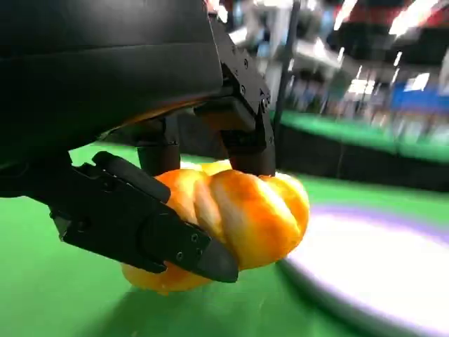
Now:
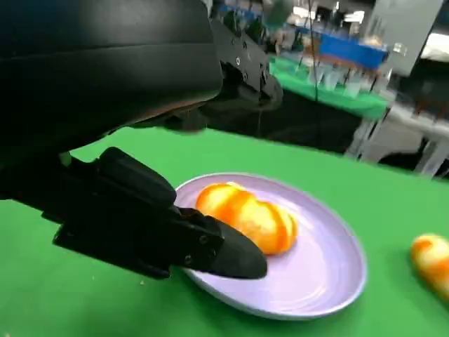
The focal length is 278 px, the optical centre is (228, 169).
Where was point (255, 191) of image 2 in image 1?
[362, 226]
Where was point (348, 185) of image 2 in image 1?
out of view
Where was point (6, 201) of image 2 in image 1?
hidden
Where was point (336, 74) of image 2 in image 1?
[415, 127]
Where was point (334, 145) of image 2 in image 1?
hidden
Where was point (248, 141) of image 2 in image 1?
[335, 189]
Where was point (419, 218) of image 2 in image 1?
out of view
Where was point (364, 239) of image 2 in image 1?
out of view
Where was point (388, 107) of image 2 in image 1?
out of view
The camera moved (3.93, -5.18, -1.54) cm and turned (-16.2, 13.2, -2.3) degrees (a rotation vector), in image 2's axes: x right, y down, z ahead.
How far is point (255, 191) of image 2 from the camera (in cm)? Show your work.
Same point in image 1: (362, 226)
Lens distortion: small
Without the rotation = (362, 226) rotated by (16.2, -13.2, 2.3) degrees = (287, 149)
Shift in y = 149 − 191 = -42 px
Pixels from centre = 149 − 169 = -20 px
Depth = (focal length × move down − pixels from centre × move ahead) / shift = (278 × (-5.18) − (-20) × (-1.54)) / (-42) = (-1440.04 − 30.8) / (-42) = -1470.84 / (-42) = 35.0 cm
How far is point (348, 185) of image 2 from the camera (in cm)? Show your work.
Same point in image 1: out of view, so can't triangulate
Estimated depth ≈ 47.2 cm
